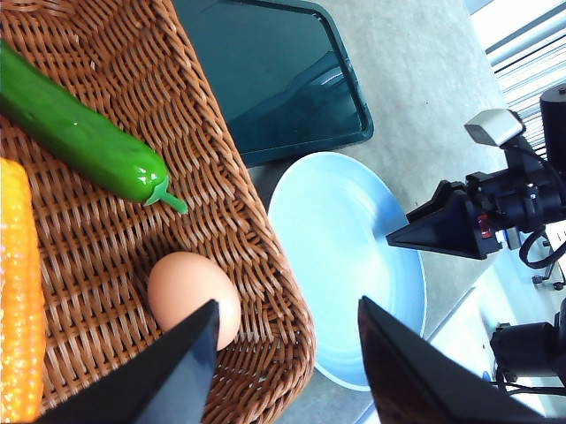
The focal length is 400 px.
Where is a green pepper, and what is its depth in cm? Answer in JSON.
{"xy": [75, 132], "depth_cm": 20.6}
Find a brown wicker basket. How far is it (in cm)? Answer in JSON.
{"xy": [120, 53], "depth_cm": 25.0}
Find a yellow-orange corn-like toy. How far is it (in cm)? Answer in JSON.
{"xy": [22, 315], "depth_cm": 15.8}
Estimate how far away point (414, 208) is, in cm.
49.0
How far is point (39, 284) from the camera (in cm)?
17.1
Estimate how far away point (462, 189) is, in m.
0.384
